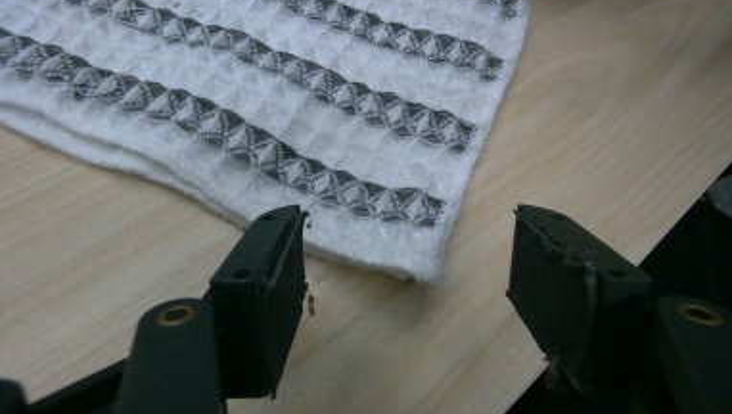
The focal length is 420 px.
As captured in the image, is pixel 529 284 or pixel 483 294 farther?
pixel 483 294

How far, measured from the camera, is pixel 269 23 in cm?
15.7

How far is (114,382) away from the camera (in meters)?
0.063

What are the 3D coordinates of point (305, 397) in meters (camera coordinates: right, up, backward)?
(-0.015, -0.048, -0.105)

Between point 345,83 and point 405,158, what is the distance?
0.120ft

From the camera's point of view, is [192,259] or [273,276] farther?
[192,259]

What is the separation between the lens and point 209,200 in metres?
0.124

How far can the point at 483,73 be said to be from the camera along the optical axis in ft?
0.503

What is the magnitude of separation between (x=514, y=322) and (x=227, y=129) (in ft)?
0.346

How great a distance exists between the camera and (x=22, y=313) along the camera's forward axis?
0.106 meters

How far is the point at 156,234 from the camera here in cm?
11.9

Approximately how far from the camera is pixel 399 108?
14.4 centimetres

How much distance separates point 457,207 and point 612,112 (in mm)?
89

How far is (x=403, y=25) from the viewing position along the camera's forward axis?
0.527ft

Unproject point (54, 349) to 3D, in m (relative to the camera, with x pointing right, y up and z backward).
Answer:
(-0.076, -0.035, -0.103)

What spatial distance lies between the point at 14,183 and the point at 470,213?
0.137 meters

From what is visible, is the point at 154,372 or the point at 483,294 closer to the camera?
the point at 154,372

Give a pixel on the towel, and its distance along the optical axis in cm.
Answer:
[259, 81], 14.2 cm
